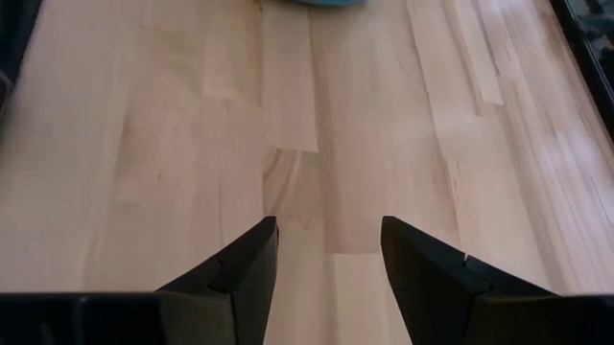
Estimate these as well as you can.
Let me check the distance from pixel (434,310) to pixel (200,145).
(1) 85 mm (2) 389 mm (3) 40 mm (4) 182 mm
4
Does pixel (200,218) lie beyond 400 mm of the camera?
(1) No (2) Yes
1
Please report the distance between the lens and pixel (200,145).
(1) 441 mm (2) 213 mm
2
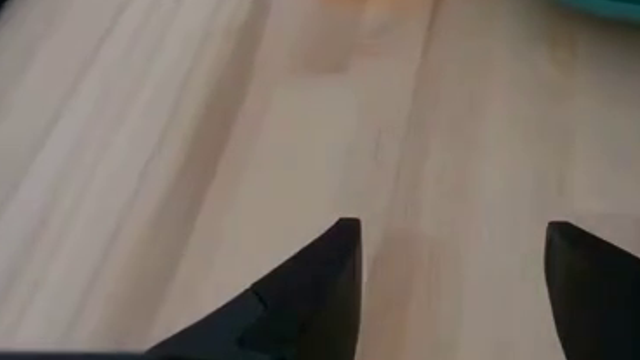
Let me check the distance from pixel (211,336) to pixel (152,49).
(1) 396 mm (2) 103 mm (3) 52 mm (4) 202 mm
1
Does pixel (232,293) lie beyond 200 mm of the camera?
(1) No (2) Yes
2
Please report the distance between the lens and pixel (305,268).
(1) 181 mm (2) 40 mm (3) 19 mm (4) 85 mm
4
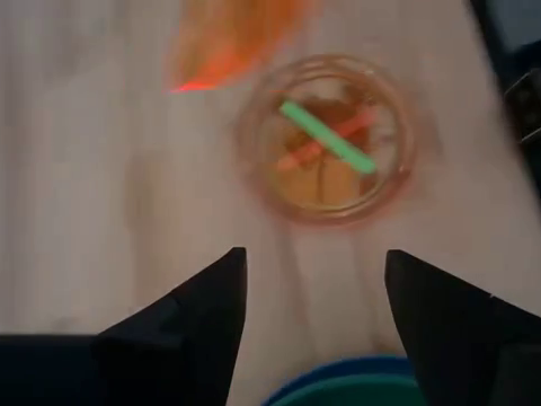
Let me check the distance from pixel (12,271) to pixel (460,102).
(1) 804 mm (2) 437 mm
2
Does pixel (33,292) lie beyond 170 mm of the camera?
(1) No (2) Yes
2
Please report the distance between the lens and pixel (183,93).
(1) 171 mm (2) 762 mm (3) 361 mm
3
